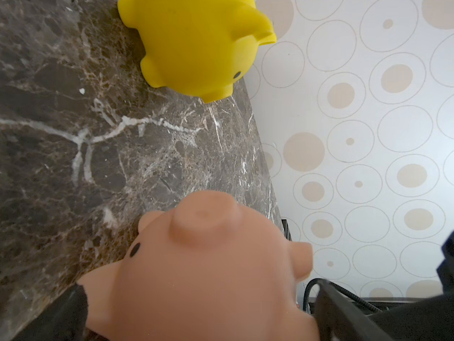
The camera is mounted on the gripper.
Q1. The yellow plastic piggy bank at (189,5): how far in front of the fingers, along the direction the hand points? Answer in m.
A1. around 0.143 m

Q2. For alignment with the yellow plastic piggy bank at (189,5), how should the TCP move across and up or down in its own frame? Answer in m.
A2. left by 0.007 m / up by 0.102 m

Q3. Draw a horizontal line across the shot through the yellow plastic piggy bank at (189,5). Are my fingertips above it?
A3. no

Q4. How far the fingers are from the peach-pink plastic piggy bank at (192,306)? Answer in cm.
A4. around 0.8 cm

